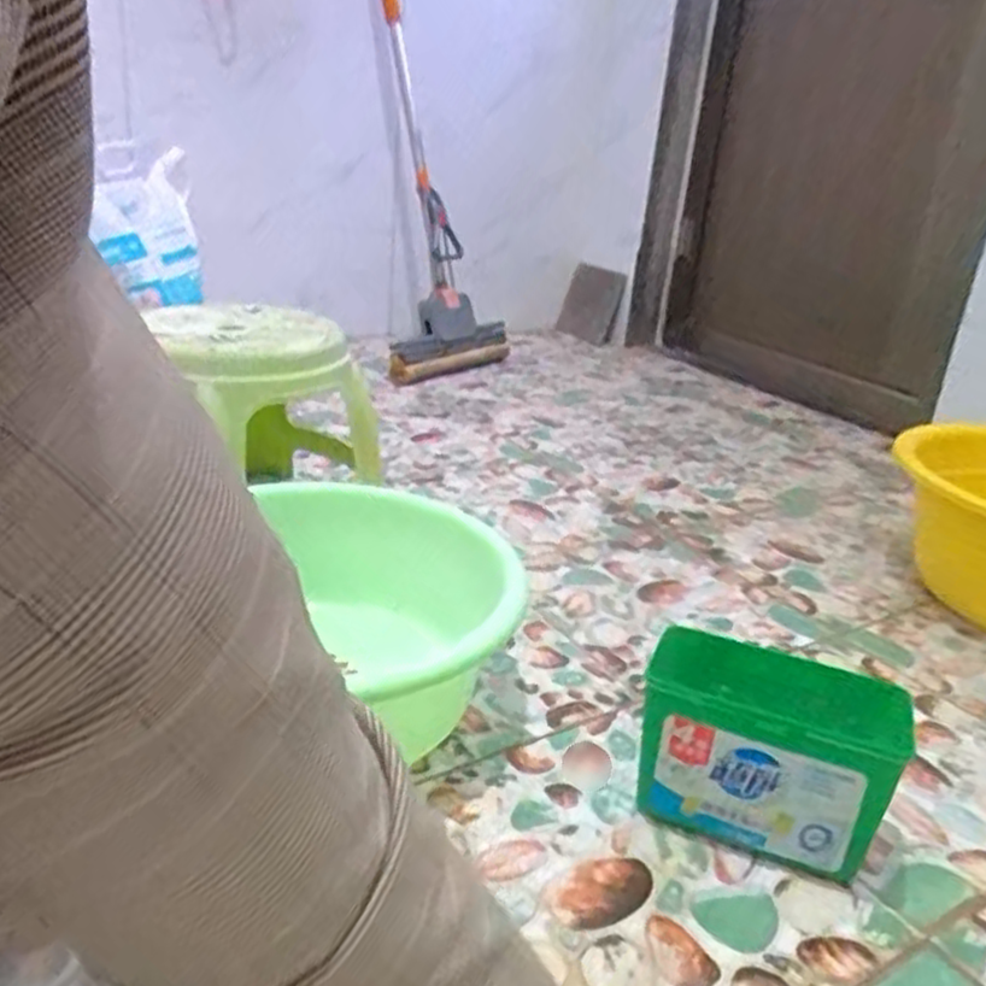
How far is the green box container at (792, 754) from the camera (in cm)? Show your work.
Endpoints: (645, 673), (908, 763)
True size ≈ 21.5 cm
Size in pixels = √((908 - 645)² + (763 - 673)²) = 278 px
Focal length ≈ 860 px
Depth = focal length · true size / size in pixels = 860 · 21.5 / 278 = 66.5 cm
